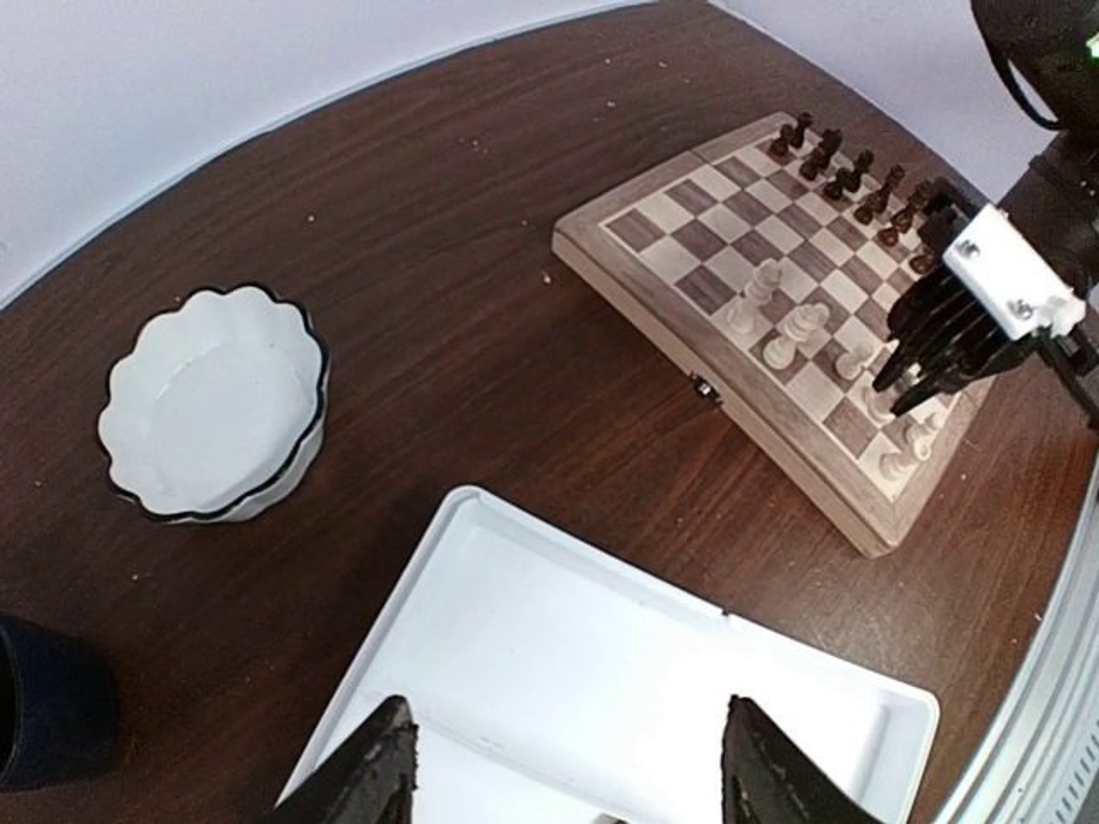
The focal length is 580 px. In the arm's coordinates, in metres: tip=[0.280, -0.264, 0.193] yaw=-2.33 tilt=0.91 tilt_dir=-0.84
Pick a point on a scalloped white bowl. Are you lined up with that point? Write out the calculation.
Scalloped white bowl: pixel (215, 404)
Going straight down, the gripper lands at: (531, 716)
Error right in the image ~ -0.189 m
Error up in the image ~ 0.151 m
Image right, in the arm's axes = (cos(yaw), sin(yaw)) = (cos(-2.33), sin(-2.33)) = (-0.688, -0.725)
Image up, in the arm's axes = (-sin(yaw), cos(yaw)) = (0.725, -0.688)
Move = error right * image right + error up * image up = -0.189 * (-0.688, -0.725) + 0.151 * (0.725, -0.688) = (0.240, 0.033) m
New position = tip + move = (0.280, -0.264) + (0.240, 0.033) = (0.520, -0.231) m
Length of the move = sqrt(0.240**2 + 0.033**2) = 0.242 m
Lined up (within 0.02 m)? 0.242 >= 0.02, so no
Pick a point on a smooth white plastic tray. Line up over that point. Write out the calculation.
Smooth white plastic tray: pixel (586, 601)
Going straight down, the gripper lands at: (531, 716)
Error right in the image ~ 0.026 m
Error up in the image ~ 0.057 m
Image right, in the arm's axes = (cos(yaw), sin(yaw)) = (cos(-2.33), sin(-2.33)) = (-0.688, -0.725)
Image up, in the arm's axes = (-sin(yaw), cos(yaw)) = (0.725, -0.688)
Move = error right * image right + error up * image up = 0.026 * (-0.688, -0.725) + 0.057 * (0.725, -0.688) = (0.023, -0.058) m
New position = tip + move = (0.280, -0.264) + (0.023, -0.058) = (0.303, -0.322) m
Length of the move = sqrt(0.023**2 + (-0.058)**2) = 0.062 m
Lined up before moving (within 0.02 m)? 0.062 >= 0.02, so no
